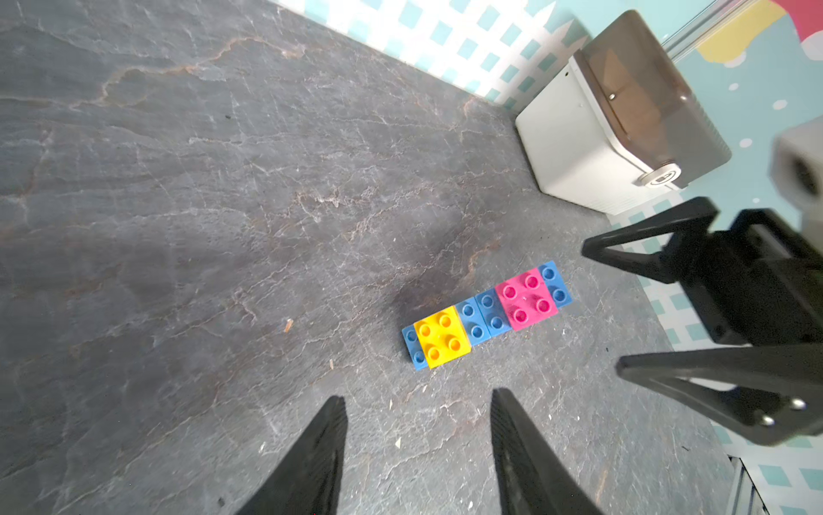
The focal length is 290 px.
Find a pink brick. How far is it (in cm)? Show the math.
Location: (527, 301)
Edges: (504, 309), (547, 290)
Size in pixels = √((547 − 504)² + (309 − 290)²) = 47 px
Actual size ≈ 3.3 cm
Distance = focal length × actual size ÷ size in pixels = 290 × 3.3 ÷ 47 = 20.4 cm
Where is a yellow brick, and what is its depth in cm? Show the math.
Location: (441, 333)
Edges: (422, 345), (463, 328)
Size in pixels = √((463 − 422)² + (345 − 328)²) = 44 px
Actual size ≈ 3.3 cm
Distance = focal length × actual size ÷ size in pixels = 290 × 3.3 ÷ 44 = 21.8 cm
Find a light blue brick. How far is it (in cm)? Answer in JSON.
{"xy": [490, 304], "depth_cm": 21.5}
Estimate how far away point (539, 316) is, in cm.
19.7
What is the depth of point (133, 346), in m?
0.15
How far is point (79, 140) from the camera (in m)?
0.17
